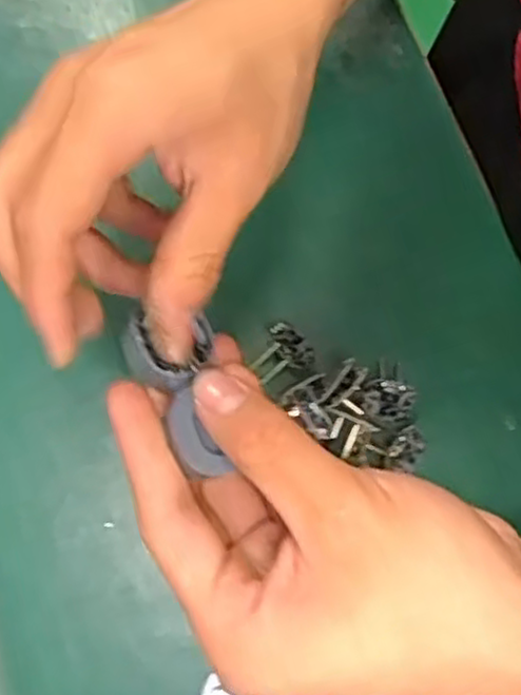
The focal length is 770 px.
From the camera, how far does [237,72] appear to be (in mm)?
216

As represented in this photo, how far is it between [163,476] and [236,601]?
40 mm

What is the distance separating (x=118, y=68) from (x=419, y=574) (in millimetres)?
155

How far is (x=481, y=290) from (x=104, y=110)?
228mm

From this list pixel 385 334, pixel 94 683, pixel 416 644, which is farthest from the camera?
pixel 385 334

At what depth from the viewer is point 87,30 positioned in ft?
1.251

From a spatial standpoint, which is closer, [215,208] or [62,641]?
[215,208]

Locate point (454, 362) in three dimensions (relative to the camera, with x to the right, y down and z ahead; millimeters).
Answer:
(92, 6, 371)

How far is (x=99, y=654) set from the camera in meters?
0.340

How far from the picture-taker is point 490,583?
0.672 ft

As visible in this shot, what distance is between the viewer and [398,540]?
0.202 metres

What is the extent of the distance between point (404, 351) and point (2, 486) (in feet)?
0.645

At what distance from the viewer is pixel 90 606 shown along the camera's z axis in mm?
341

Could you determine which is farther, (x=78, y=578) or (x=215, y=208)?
(x=78, y=578)

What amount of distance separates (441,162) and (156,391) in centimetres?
20.5

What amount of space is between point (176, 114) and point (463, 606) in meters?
0.150

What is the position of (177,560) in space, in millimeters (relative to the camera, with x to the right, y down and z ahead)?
(-23, 58, 217)

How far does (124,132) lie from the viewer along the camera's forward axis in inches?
8.01

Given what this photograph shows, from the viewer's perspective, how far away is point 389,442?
0.351 m

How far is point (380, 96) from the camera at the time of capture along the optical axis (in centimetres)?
38.0

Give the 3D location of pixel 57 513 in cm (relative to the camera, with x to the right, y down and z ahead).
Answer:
(-9.0, 7.3, 34.5)

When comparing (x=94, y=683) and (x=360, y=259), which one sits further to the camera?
(x=360, y=259)

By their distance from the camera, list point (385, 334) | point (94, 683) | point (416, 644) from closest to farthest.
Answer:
1. point (416, 644)
2. point (94, 683)
3. point (385, 334)
